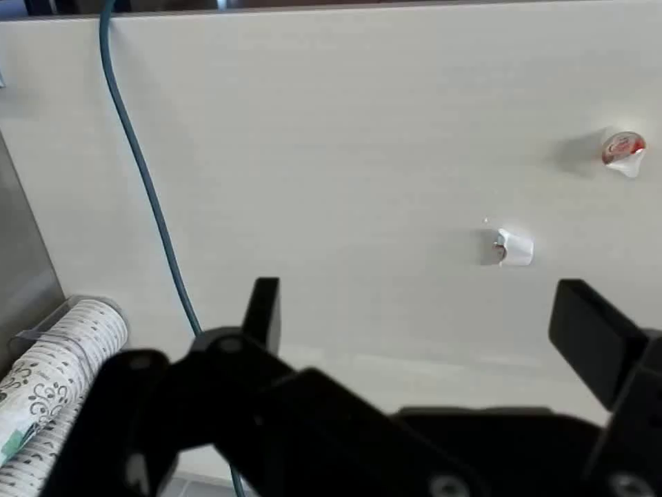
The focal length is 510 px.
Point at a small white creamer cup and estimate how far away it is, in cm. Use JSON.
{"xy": [517, 250], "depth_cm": 52.9}
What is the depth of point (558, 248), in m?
0.537
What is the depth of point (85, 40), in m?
0.547
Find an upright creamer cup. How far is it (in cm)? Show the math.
Pixel: (624, 147)
Endpoints: (616, 170), (630, 131)
Span in pixels = sqrt((630 - 616)^2 + (170 - 131)^2) = 41 px
Physical span: about 3.7 cm
Depth = focal length * physical span / span in pixels = 510 * 3.7 / 41 = 46.0 cm
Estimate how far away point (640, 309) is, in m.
0.553
